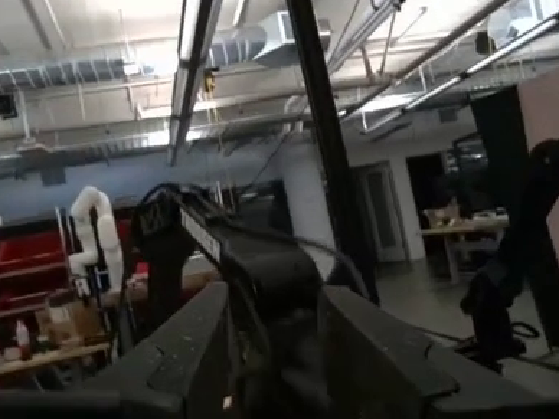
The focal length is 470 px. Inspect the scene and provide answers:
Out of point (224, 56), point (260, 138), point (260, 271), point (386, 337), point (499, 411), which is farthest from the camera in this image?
point (260, 138)

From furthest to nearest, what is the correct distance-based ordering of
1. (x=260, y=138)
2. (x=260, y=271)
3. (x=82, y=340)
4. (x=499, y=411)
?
(x=260, y=138) > (x=82, y=340) > (x=260, y=271) > (x=499, y=411)

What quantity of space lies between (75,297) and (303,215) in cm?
270.7

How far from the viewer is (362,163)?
4.952 metres

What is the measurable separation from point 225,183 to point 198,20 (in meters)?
2.207

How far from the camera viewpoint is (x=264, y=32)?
139.95 inches

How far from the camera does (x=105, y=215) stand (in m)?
2.459

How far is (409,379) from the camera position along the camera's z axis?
65 mm

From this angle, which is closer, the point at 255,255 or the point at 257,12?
the point at 255,255

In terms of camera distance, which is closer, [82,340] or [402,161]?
[82,340]

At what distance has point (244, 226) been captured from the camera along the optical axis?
39.3 cm

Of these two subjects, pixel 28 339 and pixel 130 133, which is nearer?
pixel 28 339

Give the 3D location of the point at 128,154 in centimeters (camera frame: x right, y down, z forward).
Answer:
(-152.1, -55.2, 460.7)

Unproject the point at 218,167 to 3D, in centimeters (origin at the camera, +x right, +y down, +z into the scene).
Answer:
(-63.9, -42.9, 479.6)

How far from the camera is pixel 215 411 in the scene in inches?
3.23

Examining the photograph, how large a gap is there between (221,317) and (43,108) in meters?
4.465

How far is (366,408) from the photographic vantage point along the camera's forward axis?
7.9 centimetres

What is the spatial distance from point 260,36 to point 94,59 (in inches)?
48.96

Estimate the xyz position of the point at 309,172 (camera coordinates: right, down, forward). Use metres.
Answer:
(0.296, -0.387, 4.928)

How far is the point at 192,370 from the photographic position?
0.064 m

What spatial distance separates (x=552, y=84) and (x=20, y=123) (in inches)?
152.45

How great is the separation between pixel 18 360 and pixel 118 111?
2455 mm

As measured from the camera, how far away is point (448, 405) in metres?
0.057
